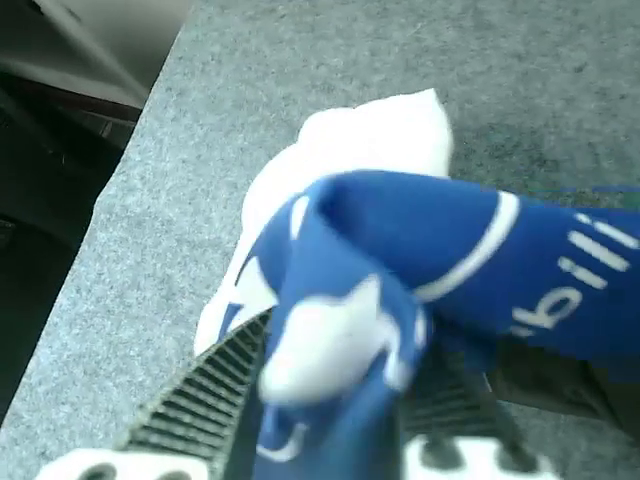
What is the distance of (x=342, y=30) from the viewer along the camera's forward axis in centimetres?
35.5

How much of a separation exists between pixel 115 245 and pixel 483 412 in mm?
346

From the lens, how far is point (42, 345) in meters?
0.368

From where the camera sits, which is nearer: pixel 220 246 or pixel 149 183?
pixel 220 246

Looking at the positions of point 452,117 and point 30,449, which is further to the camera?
point 30,449

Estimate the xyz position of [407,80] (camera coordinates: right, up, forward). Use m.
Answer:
(0.065, 0.117, 0.328)

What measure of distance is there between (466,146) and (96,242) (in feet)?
0.983

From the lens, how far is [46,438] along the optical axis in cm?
34.5

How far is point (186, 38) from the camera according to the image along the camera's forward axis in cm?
40.4

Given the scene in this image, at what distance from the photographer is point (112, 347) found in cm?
34.7

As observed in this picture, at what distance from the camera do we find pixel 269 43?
14.72 inches

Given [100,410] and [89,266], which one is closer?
[100,410]

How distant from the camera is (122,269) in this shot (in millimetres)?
361

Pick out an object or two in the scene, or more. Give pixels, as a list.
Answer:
- blue shirt [400,260]
- white shirt [371,125]

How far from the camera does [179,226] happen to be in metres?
0.355

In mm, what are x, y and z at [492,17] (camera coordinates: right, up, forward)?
(123, 158, 320)

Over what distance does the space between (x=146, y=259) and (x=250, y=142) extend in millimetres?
123

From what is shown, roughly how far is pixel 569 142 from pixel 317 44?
199mm
